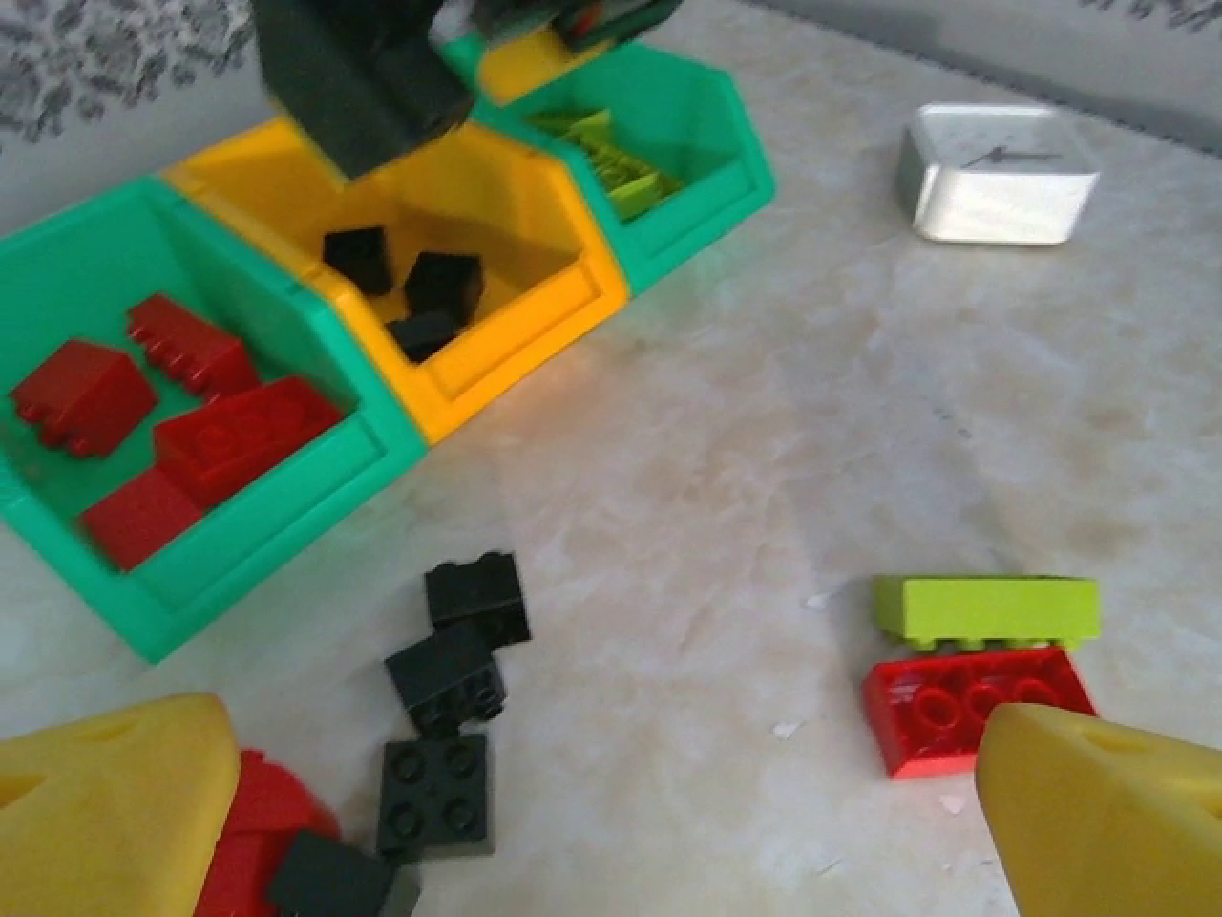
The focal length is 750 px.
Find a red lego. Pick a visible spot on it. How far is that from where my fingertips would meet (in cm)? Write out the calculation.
Where the fingertips would meet: pixel (604, 739), depth ~ 9.4 cm
Red lego: pixel (86, 396), depth ~ 31.2 cm
Forward = object depth - fingertip depth = 31.2 - 9.4 = 21.8 cm
Right of the fingertips ~ -21.5 cm
Down from the fingertips ~ -6.3 cm
Distance = sqrt(forward**2 + right**2 + down**2) = sqrt(21.8**2 + (-21.5)**2 + (-6.3)**2) = 31.3 cm
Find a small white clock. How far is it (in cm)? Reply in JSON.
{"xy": [990, 172], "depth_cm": 38.7}
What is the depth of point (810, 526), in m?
0.30
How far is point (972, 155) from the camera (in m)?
0.41
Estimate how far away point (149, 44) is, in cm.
45.6
